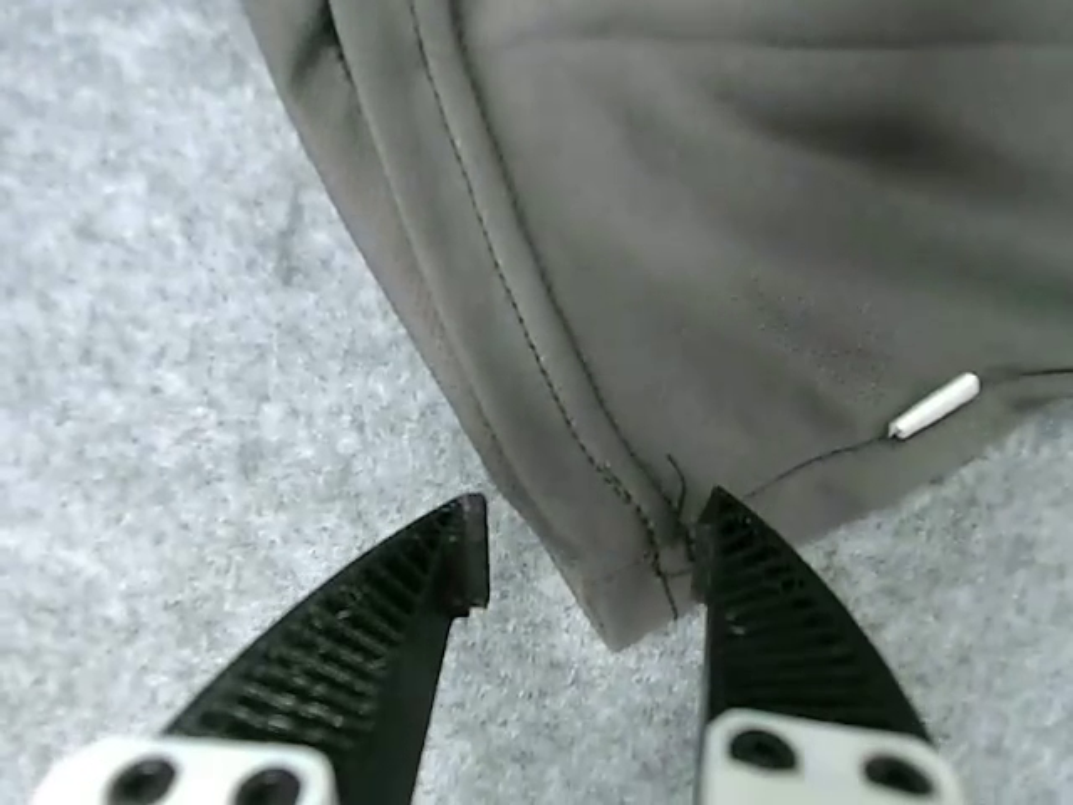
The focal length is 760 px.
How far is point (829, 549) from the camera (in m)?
0.15
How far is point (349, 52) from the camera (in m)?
0.12
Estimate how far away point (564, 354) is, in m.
0.14
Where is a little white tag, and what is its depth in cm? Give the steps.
Position in the image: (934, 408)
Edges: (887, 436), (978, 379)
Size in the image = sqrt((978 - 887)^2 + (436 - 379)^2) = 107 px
True size ≈ 2.0 cm
Distance from the camera = focal length * true size / size in the image = 760 * 2.0 / 107 = 14.2 cm
